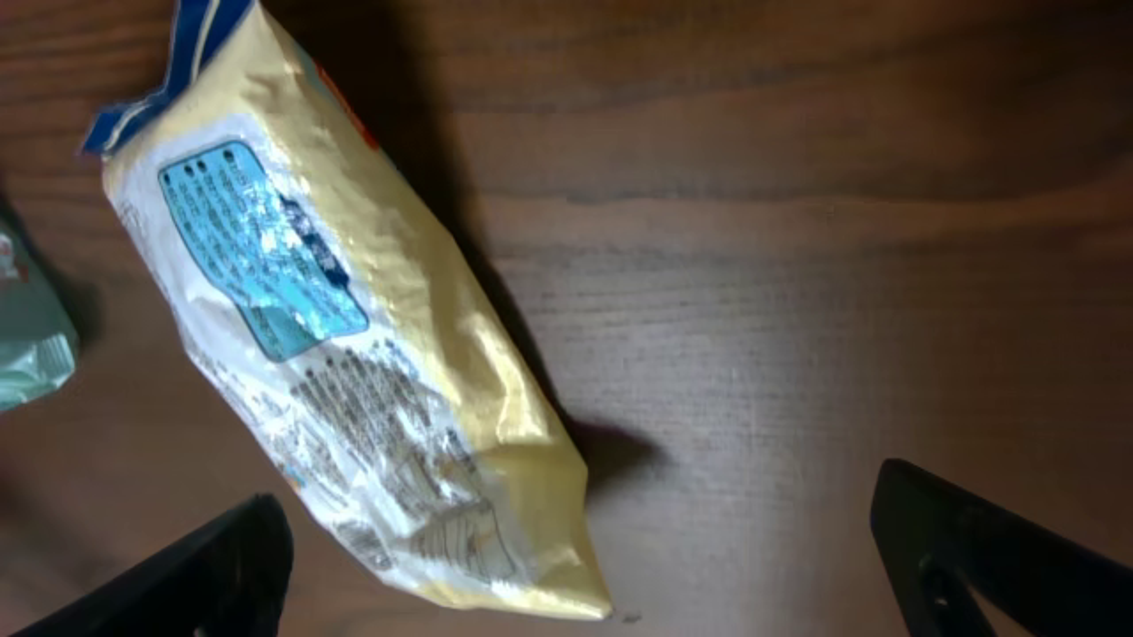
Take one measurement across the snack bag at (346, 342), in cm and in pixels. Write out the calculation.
True size: about 9.1 cm
Edges: (244, 422), (460, 255)
Apparent size = sqrt((460 - 244)^2 + (422 - 255)^2) = 273 px
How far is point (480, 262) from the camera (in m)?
0.19
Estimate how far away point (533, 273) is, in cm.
18.4
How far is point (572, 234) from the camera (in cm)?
17.4
